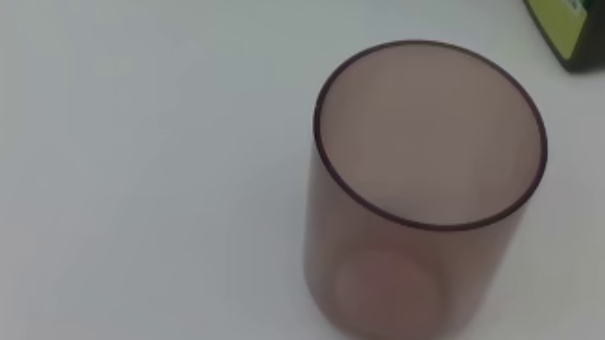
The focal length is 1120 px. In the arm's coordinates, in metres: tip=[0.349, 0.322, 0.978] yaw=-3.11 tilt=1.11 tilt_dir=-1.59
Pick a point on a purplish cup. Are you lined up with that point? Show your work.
Purplish cup: at (428, 194)
Where the gripper would land if lowered vertically: below the picture
Offset right in the picture ≈ 0.090 m
Offset up in the picture ≈ 0.154 m
Picture right, in the arm's axes = (cos(yaw), sin(yaw)) = (cos(-3.11), sin(-3.11)) = (-1.000, -0.032)
Picture up, in the arm's axes = (-sin(yaw), cos(yaw)) = (0.032, -1.000)
Move = offset right × picture right + offset up × picture up = 0.090 × (-1.000, -0.032) + 0.154 × (0.032, -1.000) = (-0.085, -0.157) m
New position = tip + move = (0.349, 0.322) + (-0.085, -0.157) = (0.264, 0.165) m
Length of the move = √((-0.085)² + (-0.157)²) = 0.179 m
Lined up (within 0.02 m)? 0.179 ≥ 0.02, so no
